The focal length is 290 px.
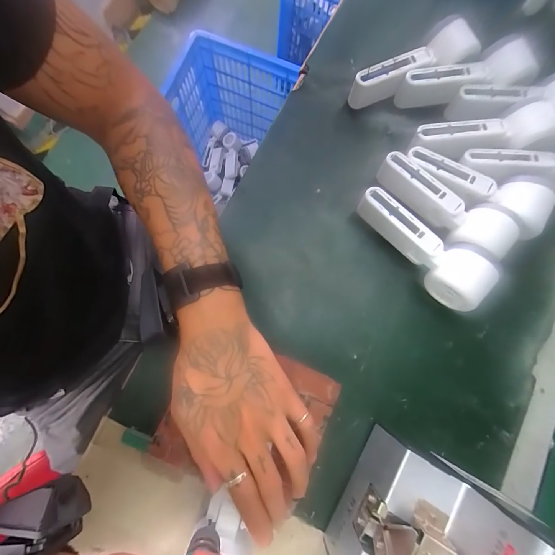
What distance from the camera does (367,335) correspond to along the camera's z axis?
334 millimetres

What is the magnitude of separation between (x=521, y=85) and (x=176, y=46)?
1.25m

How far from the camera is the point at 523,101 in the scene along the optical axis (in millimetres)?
337

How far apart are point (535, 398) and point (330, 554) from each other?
27.1 centimetres

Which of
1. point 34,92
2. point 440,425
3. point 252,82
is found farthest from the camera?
point 252,82

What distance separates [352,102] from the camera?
37.5 centimetres

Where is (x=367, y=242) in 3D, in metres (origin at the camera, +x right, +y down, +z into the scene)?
(0.108, -0.043, 0.353)

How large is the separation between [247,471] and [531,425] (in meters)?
0.31

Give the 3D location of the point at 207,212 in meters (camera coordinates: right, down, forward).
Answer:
(-0.066, -0.061, 0.274)

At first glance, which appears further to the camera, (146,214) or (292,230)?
(292,230)

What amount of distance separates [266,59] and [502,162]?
63.7cm

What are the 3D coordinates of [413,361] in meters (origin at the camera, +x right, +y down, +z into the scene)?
(0.155, 0.096, 0.335)

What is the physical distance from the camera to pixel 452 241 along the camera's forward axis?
0.32m

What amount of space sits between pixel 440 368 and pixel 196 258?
0.29 m

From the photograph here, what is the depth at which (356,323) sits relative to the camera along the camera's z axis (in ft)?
1.10

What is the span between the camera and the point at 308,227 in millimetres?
361

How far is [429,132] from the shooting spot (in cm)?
33.9

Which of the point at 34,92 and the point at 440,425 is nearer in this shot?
the point at 34,92

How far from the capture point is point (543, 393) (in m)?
0.33

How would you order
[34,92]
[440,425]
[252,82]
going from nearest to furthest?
[34,92] → [440,425] → [252,82]

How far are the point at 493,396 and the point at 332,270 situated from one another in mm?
223

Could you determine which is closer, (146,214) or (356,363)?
(146,214)

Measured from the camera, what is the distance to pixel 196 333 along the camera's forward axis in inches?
9.62
